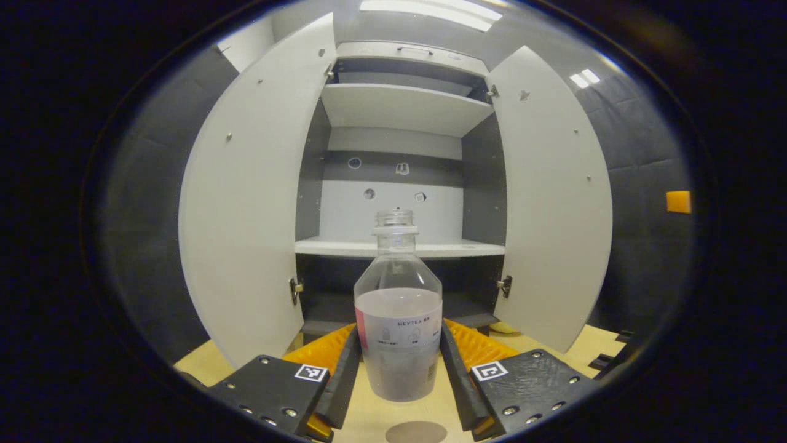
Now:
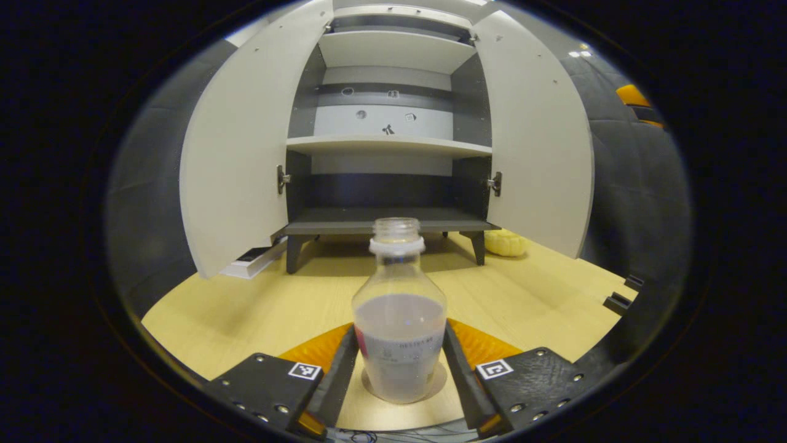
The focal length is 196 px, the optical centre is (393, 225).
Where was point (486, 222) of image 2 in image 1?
[492, 316]
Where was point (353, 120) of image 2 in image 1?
[361, 200]
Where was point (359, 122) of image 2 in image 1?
[368, 204]
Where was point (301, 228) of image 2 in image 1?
[316, 328]
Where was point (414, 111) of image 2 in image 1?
[424, 190]
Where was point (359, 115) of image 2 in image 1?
[368, 195]
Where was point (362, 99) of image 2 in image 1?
[370, 173]
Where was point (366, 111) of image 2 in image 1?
[375, 189]
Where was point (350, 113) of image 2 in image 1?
[358, 192]
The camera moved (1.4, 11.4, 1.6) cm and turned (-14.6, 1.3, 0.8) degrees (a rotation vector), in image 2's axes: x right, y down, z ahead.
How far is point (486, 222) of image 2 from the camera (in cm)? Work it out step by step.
Match in image 1: (492, 316)
Lens distortion: too large to triangulate
Depth by eye ≈ 33.5 cm
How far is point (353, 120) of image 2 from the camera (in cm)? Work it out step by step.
Match in image 1: (361, 200)
Lens distortion: too large to triangulate
Depth by eye ≈ 45.7 cm
